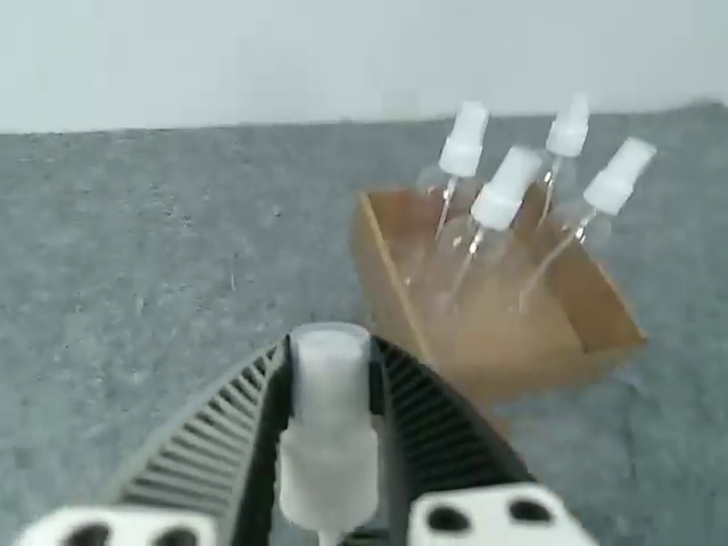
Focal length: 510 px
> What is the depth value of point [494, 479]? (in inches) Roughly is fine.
3 in
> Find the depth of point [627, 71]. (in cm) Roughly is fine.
58 cm
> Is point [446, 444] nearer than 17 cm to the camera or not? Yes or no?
yes
